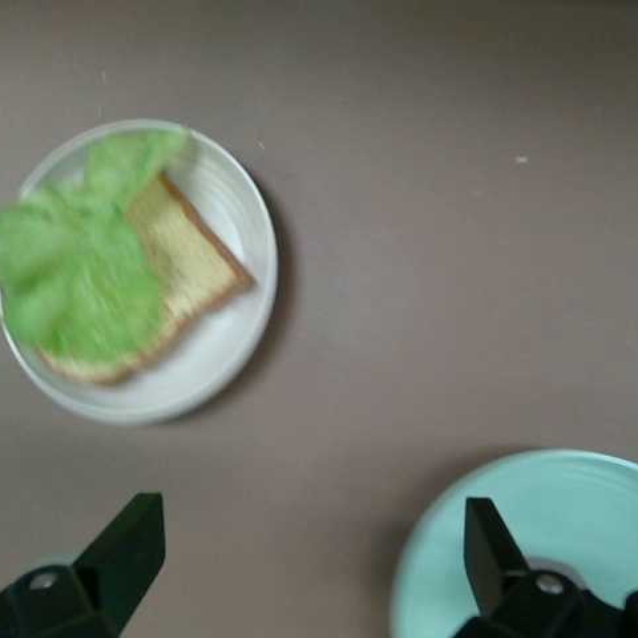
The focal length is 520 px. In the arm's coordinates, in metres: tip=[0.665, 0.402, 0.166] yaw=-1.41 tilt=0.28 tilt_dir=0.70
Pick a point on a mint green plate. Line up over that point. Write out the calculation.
Mint green plate: at (614, 532)
Spot straight below the gripper: (374, 446)
Offset right in the picture ~ 0.143 m
Offset up in the picture ~ -0.051 m
Picture right, in the arm's axes = (cos(yaw), sin(yaw)) = (cos(-1.41), sin(-1.41)) = (0.160, -0.987)
Picture up, in the arm's axes = (-sin(yaw), cos(yaw)) = (0.987, 0.160)
Move = offset right * picture right + offset up * picture up = 0.143 * (0.160, -0.987) + (-0.051) * (0.987, 0.160) = (-0.027, -0.149) m
New position = tip + move = (0.665, 0.402) + (-0.027, -0.149) = (0.638, 0.253) m
Length of the move = sqrt((-0.027)**2 + (-0.149)**2) = 0.151 m
Already lined up (within 0.02 m)? 0.151 >= 0.02, so no
